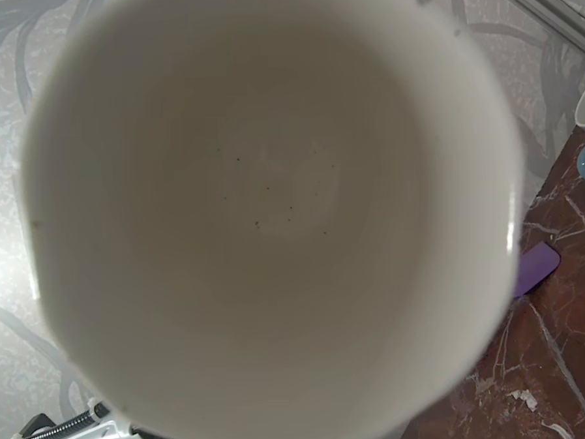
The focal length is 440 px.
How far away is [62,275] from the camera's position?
0.08 m

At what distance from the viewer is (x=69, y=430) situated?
14.61 inches

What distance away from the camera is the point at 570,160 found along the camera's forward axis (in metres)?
0.60

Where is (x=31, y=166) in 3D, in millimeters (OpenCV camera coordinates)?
(-37, -7, 71)

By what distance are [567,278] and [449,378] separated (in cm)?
50.4

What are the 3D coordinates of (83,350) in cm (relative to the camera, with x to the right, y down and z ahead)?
(-3.3, 2.0, 7.7)

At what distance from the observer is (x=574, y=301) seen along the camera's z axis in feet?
1.48

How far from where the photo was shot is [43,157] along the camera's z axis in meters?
0.07

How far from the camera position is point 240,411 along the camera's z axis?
8.5 centimetres

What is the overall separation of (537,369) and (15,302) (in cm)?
76.3

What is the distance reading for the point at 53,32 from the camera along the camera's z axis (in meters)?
0.72

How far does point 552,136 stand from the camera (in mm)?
701

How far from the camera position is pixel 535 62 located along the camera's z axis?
693 millimetres

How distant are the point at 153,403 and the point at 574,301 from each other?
50.7 cm

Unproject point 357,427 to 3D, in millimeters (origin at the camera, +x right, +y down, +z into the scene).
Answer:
(12, 36, 79)

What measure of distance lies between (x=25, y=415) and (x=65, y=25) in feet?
1.89
